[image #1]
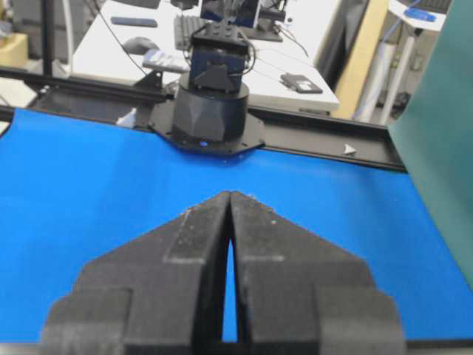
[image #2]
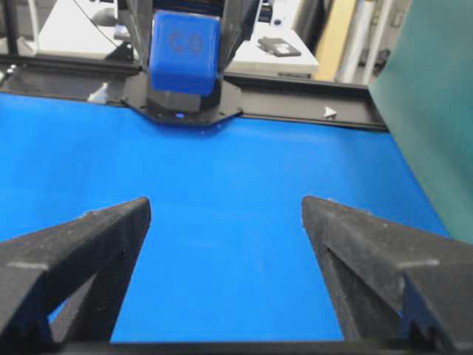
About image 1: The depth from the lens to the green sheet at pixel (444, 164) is 76 cm.
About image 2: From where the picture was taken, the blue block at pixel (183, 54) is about 28 cm away.
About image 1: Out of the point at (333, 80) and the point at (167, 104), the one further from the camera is the point at (333, 80).
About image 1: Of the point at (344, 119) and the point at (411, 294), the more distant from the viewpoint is the point at (344, 119).
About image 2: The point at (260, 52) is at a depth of 123 cm.
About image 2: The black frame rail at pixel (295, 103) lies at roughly 89 cm from the camera.
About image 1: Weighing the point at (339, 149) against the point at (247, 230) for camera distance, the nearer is the point at (247, 230).
